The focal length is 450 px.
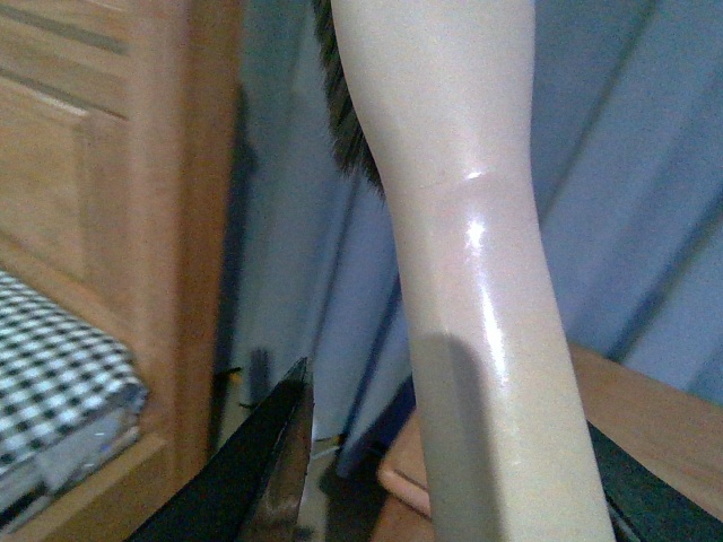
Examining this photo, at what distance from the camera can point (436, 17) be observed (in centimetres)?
8.4

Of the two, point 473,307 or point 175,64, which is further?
point 175,64

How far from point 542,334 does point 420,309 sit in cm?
2.1

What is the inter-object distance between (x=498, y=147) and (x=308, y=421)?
6.7 centimetres

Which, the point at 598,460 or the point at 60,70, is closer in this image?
the point at 598,460

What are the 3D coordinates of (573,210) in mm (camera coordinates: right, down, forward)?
(272, -84, 576)

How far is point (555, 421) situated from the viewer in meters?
0.069

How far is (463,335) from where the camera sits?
0.074m

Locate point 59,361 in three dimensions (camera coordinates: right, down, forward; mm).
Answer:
(-298, 85, 439)

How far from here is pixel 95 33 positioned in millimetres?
365

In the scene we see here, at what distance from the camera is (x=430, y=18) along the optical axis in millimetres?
84

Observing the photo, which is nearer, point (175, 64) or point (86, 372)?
point (175, 64)

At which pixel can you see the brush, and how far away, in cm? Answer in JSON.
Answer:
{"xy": [452, 226], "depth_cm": 7.9}

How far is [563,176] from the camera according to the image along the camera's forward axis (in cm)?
57.5

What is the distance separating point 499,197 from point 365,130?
34mm

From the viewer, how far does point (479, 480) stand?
6.8cm

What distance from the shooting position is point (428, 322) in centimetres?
7.8

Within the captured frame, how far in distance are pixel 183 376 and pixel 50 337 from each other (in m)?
0.148
